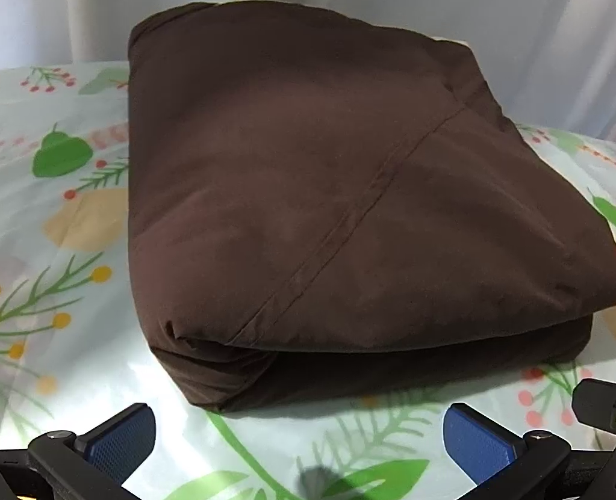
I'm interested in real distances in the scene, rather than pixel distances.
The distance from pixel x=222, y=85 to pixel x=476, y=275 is 0.183 metres.
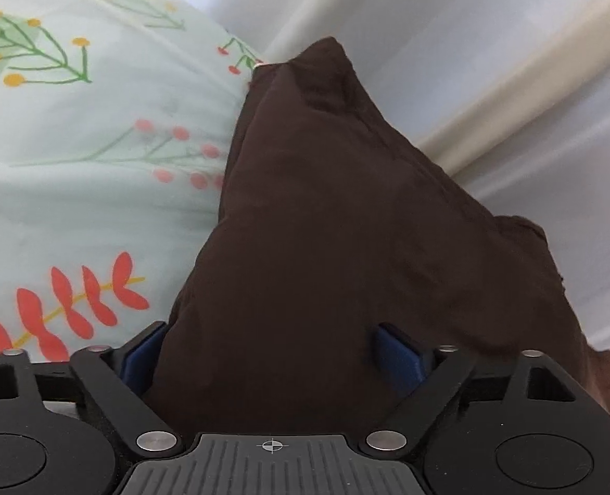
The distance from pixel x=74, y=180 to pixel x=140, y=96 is 0.091 metres.
